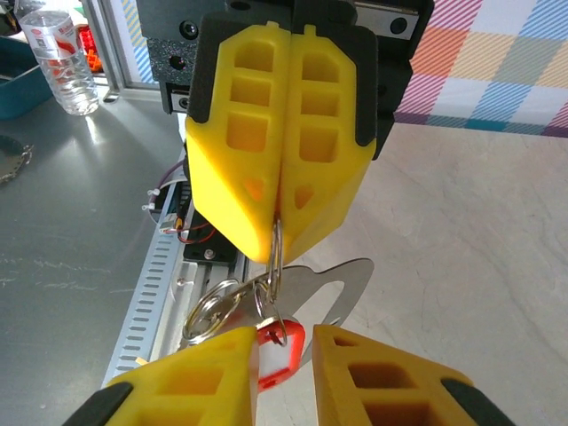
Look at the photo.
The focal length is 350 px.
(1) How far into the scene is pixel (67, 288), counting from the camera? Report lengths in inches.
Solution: 16.6 in
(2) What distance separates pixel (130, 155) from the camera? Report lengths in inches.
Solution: 22.7 in
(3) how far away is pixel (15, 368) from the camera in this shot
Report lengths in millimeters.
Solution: 362 mm
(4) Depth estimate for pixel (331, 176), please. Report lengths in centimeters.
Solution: 8.8 cm
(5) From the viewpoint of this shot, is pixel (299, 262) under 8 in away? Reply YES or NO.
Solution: NO
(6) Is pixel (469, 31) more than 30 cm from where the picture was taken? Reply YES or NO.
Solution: YES
